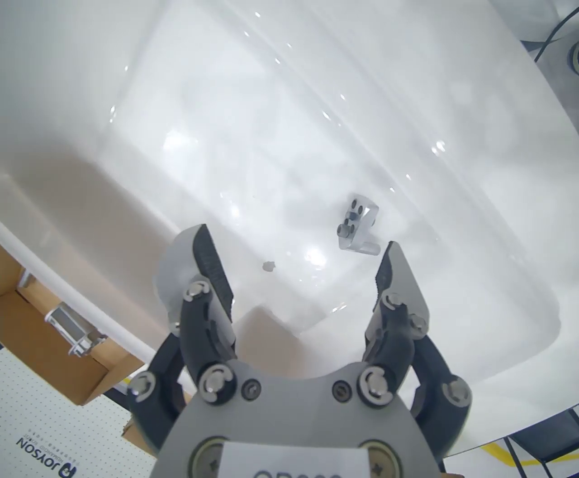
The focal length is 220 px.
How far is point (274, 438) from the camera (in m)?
0.050
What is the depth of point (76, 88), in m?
0.168
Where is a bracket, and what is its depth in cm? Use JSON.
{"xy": [357, 221], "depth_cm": 15.7}
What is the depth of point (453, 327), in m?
0.197
